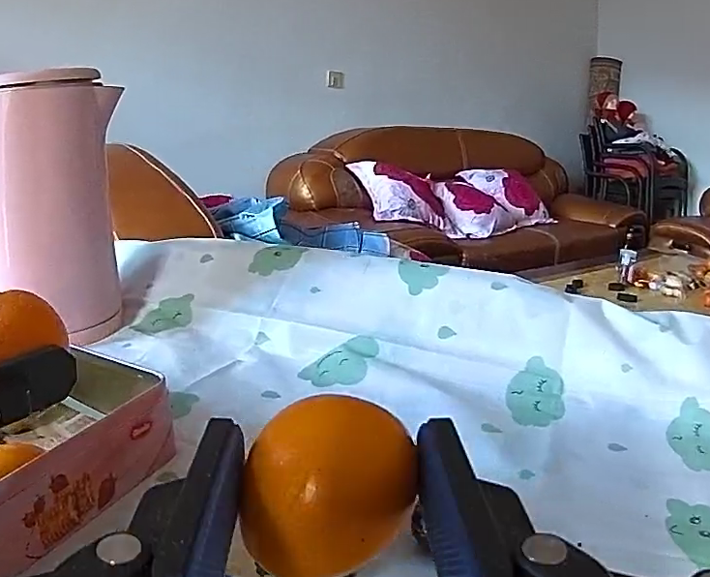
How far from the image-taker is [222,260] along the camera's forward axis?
0.544 metres

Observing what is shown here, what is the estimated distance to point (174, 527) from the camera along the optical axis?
0.254ft

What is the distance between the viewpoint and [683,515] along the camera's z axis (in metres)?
0.273

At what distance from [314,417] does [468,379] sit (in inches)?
12.96

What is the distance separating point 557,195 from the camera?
3.617 metres

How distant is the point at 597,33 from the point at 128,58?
12.159 ft

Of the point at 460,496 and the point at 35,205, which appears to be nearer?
the point at 460,496

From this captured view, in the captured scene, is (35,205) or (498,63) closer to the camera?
(35,205)

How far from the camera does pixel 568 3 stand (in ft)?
13.078

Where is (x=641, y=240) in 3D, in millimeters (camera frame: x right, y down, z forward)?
(1747, -285, 3310)

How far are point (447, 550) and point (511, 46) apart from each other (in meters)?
4.137

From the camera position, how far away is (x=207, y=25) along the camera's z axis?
2.542 m

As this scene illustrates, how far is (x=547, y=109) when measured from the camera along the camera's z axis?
4050 mm

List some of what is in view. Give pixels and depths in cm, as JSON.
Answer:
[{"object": "tablecloth", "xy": [658, 390], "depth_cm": 38.0}, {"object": "tin", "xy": [87, 487], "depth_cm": 25.5}]

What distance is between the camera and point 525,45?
3.799 meters

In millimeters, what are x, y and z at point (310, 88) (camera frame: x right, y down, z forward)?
(-221, -1032, 2948)

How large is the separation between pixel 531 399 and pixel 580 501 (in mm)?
119

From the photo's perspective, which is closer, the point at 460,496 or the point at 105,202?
the point at 460,496
